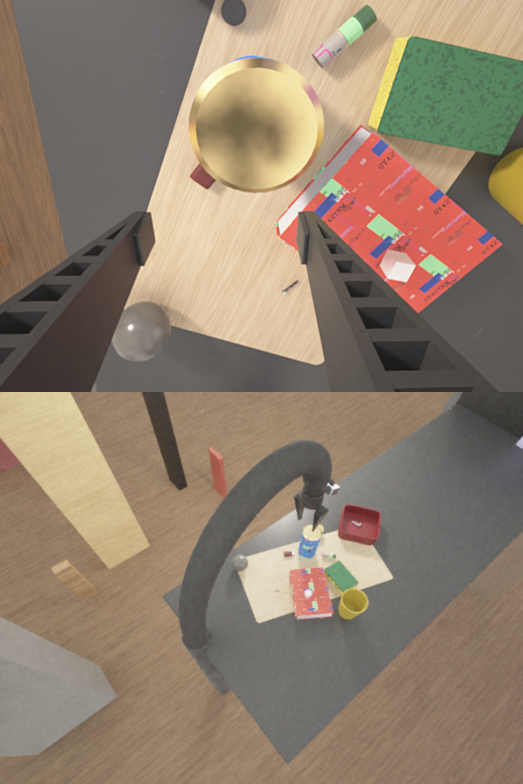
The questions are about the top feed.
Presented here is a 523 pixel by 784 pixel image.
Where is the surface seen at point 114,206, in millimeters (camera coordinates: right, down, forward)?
(-138, 10, 298)

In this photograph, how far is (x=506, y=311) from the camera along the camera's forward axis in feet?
1.229

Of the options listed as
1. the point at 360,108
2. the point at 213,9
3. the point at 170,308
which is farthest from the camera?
the point at 170,308

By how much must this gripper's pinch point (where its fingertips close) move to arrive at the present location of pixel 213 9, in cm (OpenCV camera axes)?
(-2.2, -14.9, 11.5)

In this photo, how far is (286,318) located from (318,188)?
17.4 cm

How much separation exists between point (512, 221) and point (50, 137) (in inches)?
17.50

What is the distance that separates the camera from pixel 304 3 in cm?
23.5

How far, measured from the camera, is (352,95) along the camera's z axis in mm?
264

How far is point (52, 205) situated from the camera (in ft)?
4.340

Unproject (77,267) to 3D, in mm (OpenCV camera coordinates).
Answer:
(-49, 19, 84)

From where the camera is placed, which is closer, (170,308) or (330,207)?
(330,207)

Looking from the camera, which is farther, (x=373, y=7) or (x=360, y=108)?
(x=360, y=108)

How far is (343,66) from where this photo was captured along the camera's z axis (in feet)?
0.835

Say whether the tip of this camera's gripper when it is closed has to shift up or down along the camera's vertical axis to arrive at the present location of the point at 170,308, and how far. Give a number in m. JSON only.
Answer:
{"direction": "down", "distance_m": 0.113}

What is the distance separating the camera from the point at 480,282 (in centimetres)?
35.4

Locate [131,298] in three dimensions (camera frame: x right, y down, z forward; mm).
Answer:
(-141, 111, 343)

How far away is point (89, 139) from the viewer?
271 millimetres

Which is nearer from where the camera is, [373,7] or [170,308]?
[373,7]

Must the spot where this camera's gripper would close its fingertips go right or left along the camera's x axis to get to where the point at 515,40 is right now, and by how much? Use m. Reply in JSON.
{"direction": "right", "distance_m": 0.215}

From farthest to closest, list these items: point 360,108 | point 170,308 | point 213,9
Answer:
point 170,308 → point 360,108 → point 213,9

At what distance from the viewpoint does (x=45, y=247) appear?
140.4 cm

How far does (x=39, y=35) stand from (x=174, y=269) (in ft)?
0.754

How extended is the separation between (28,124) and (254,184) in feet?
4.473

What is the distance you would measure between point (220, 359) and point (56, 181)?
27.2cm

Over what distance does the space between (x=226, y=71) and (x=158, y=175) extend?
0.170m

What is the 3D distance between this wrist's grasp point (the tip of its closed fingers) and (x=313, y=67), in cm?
18.5

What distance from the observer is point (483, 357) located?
0.406 metres
